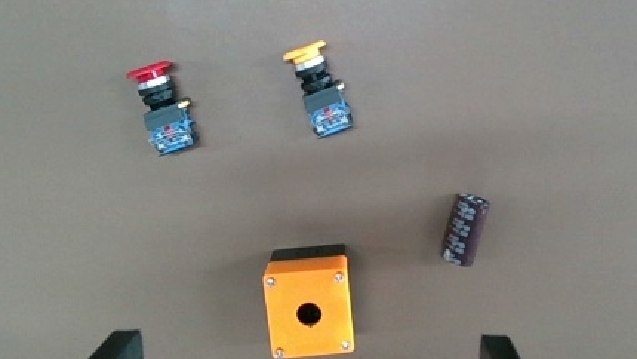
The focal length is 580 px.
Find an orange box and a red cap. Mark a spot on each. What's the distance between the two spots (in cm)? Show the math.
Orange box: pixel (307, 285), depth: about 48.9 cm
Red cap: pixel (141, 74), depth: about 48.5 cm
Gap across the image: about 22.7 cm
Depth gap = 48.9 - 48.5 = 0.4 cm
Distance = sqrt(gap across the image^2 + depth gap^2) = sqrt(22.7^2 + 0.4^2) = 22.7 cm
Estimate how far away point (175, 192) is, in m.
0.535
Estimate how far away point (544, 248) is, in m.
0.554
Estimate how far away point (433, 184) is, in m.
0.540
